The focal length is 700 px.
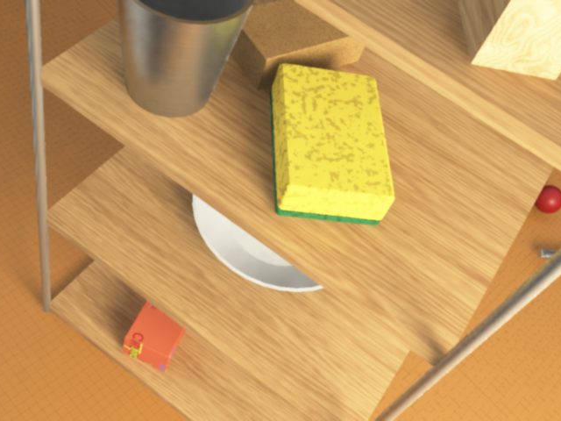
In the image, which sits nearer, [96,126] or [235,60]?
[235,60]

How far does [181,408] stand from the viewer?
0.71 meters

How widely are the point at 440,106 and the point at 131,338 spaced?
37.3 cm

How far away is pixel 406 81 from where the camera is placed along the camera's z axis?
1.794 ft

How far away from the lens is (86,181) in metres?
0.63

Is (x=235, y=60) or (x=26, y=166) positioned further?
(x=26, y=166)

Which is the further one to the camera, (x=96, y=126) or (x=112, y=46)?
(x=96, y=126)

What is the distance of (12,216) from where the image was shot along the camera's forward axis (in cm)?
79.3

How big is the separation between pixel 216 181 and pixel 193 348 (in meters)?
0.35

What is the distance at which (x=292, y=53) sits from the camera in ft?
1.60

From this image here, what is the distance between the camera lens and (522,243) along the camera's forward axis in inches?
37.80

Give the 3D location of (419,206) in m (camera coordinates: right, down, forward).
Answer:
(0.094, -0.003, 0.477)

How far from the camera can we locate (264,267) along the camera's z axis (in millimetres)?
614

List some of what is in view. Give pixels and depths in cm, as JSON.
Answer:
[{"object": "sponge", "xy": [329, 146], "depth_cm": 44.5}, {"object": "ball", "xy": [550, 199], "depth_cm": 97.2}, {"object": "box", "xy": [289, 42], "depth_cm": 49.2}]

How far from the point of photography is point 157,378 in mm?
719

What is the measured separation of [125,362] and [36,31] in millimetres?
394

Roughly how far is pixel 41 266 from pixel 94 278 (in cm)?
10.7

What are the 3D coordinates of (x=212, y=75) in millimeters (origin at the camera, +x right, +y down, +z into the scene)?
(-43, -85, 444)
